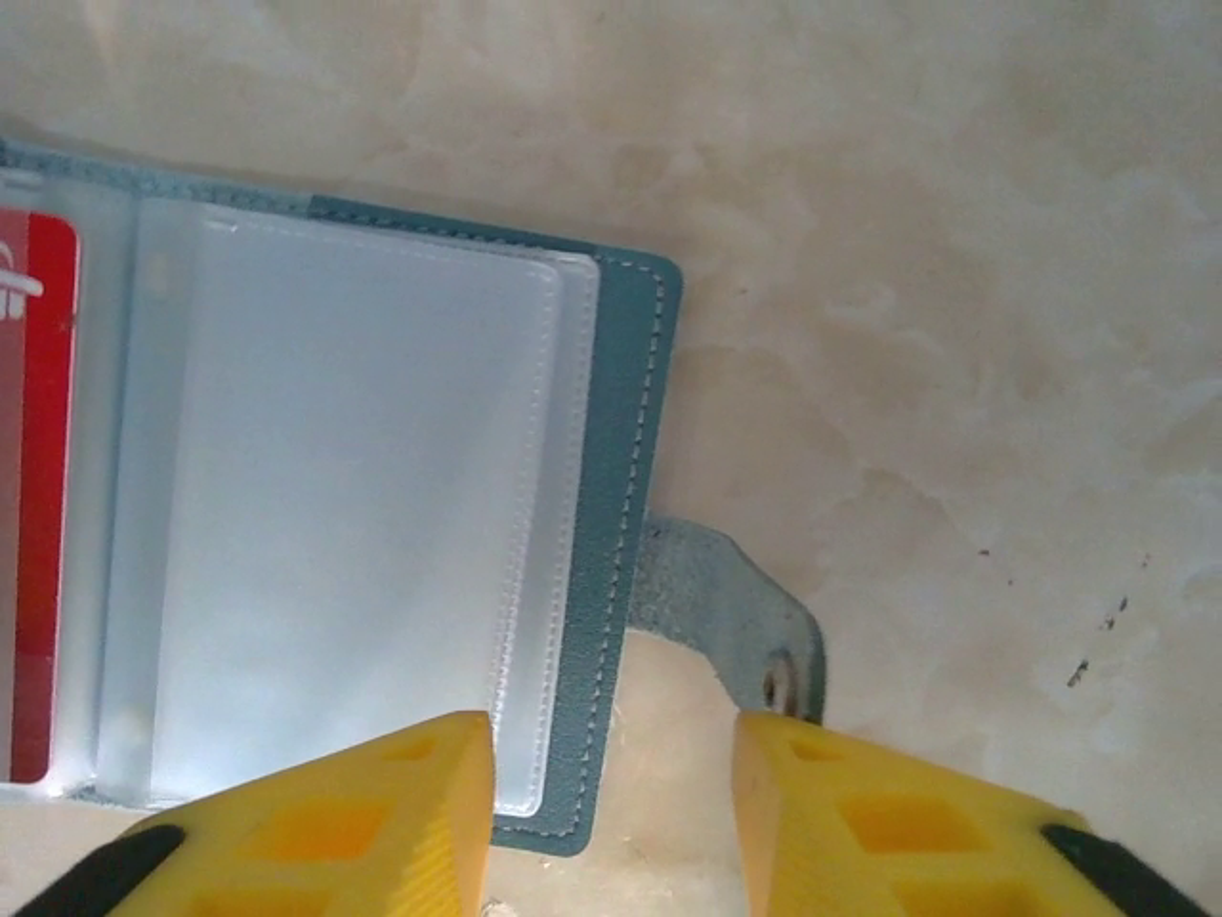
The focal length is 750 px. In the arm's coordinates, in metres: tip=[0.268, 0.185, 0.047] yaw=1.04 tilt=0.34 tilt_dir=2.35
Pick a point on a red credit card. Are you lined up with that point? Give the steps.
Red credit card: at (41, 247)
Going straight down, the gripper lands at: (596, 654)
Error right in the image ≈ -0.079 m
Error up in the image ≈ 0.065 m
Image right, in the arm's axes = (cos(yaw), sin(yaw)) = (cos(1.04), sin(1.04)) = (0.506, 0.862)
Image up, in the arm's axes = (-sin(yaw), cos(yaw)) = (-0.862, 0.506)
Move = error right · image right + error up · image up = -0.079 · (0.506, 0.862) + 0.065 · (-0.862, 0.506) = (-0.096, -0.035) m
New position = tip + move = (0.268, 0.185) + (-0.096, -0.035) = (0.172, 0.150) m
Length of the move = √((-0.096)² + (-0.035)²) = 0.102 m
Lined up (within 0.02 m)? 0.102 ≥ 0.02, so no
